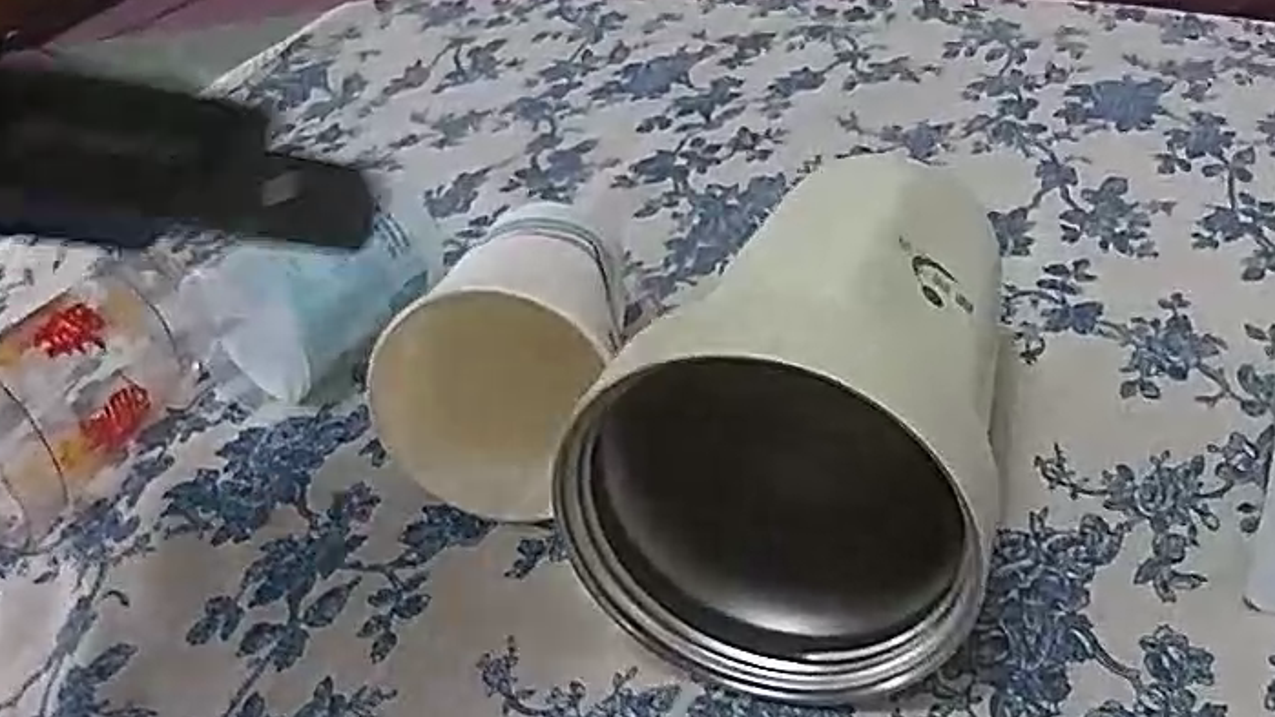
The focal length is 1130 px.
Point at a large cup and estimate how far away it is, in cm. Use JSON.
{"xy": [777, 497], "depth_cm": 26.7}
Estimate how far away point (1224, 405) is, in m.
0.32
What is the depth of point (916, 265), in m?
0.25
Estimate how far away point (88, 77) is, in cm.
13.7
